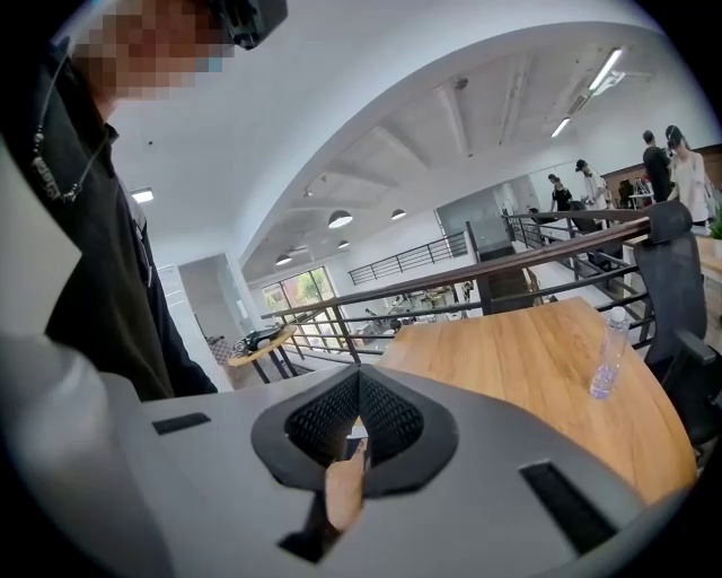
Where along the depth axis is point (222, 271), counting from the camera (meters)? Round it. 2.8 metres
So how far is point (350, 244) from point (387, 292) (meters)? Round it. 7.0 metres
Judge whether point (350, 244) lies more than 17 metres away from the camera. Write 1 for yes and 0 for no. 0
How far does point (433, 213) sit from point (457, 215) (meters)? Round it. 0.9 metres
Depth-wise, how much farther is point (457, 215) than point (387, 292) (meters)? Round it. 4.2 metres
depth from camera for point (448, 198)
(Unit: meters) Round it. 5.2 metres
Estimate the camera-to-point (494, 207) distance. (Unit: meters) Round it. 4.6 metres
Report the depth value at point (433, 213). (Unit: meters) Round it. 5.7 metres
